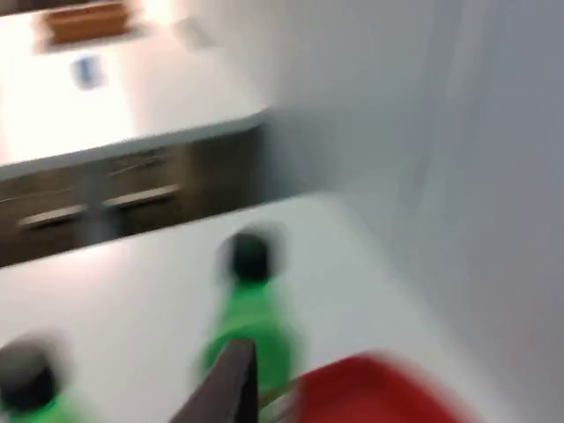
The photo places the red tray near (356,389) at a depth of 0.498 meters.
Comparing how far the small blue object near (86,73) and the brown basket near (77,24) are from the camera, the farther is the brown basket.
